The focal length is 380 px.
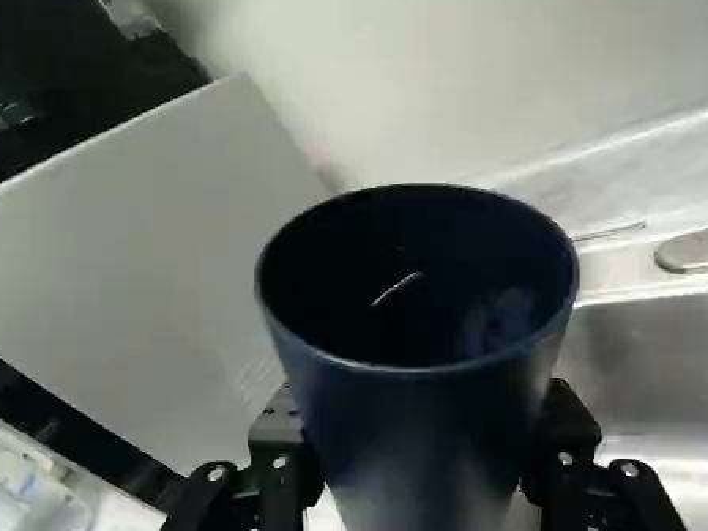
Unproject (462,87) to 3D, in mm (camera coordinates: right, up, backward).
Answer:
(121, 196, -420)

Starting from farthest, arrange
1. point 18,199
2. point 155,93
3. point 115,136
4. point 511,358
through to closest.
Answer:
point 155,93, point 115,136, point 18,199, point 511,358

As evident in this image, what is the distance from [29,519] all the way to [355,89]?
27.40 inches

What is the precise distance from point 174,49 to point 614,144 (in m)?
0.475

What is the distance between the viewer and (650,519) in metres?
0.084

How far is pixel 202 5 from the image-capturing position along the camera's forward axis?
52.1 cm

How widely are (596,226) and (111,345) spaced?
47.8cm

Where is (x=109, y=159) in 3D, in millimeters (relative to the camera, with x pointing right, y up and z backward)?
(-193, 83, -347)

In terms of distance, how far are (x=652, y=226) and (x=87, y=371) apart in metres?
0.518

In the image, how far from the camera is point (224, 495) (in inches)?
4.57

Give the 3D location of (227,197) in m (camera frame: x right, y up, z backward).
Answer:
(-0.123, 0.066, -0.413)

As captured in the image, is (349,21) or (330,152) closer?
(349,21)

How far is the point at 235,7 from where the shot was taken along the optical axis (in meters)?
0.500

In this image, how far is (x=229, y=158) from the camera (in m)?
0.423

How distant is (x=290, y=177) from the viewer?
0.477 meters

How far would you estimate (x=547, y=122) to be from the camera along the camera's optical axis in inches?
15.53

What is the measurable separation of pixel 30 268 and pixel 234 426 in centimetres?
19.8

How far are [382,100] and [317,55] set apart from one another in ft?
0.297

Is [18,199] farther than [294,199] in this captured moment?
No

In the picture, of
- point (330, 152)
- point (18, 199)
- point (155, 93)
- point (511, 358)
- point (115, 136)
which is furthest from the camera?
point (330, 152)

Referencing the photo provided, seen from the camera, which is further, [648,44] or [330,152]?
[330,152]

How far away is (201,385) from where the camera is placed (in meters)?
0.356

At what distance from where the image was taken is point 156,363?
13.23 inches
